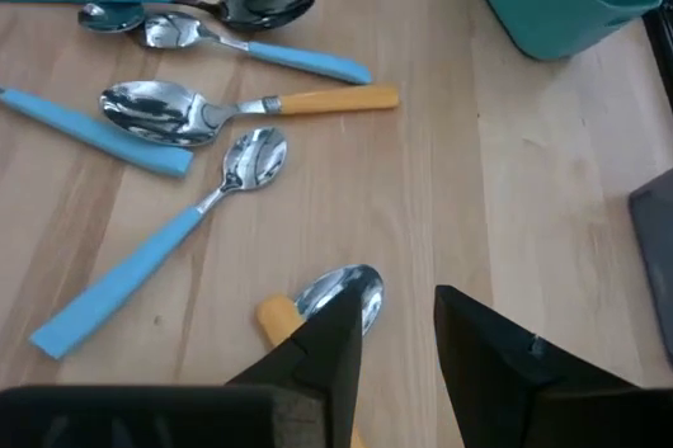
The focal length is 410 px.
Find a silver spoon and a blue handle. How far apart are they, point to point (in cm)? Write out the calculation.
Silver spoon: at (255, 156), depth ~ 23.1 cm
Blue handle: at (57, 336), depth ~ 16.6 cm
Difference in the image plane ~ 10.7 cm
Depth difference = 23.1 - 16.6 = 6.5 cm
Distance = sqrt(difference in the image plane**2 + depth difference**2) = sqrt(10.7**2 + 6.5**2) = 12.5 cm
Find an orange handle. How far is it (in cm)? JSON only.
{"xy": [365, 97], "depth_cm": 28.7}
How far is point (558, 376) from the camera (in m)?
0.061
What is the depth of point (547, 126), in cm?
37.6
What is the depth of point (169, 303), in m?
0.196
